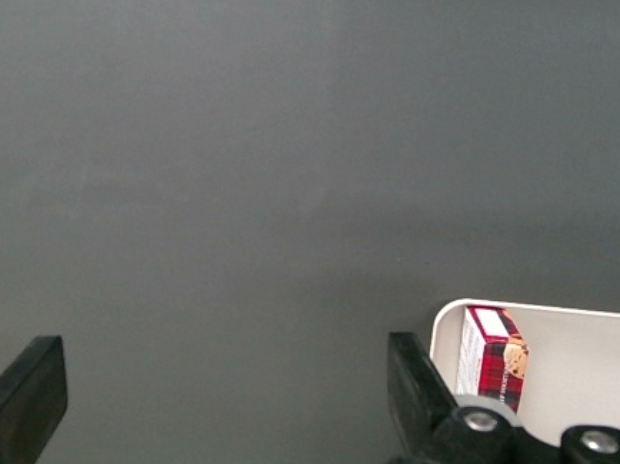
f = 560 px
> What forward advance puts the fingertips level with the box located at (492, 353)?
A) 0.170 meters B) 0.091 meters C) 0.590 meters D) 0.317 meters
D
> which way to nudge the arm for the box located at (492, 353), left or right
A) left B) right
B
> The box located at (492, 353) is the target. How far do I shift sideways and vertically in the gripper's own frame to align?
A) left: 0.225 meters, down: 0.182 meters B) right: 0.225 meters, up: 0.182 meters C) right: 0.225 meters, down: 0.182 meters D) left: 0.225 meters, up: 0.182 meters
C
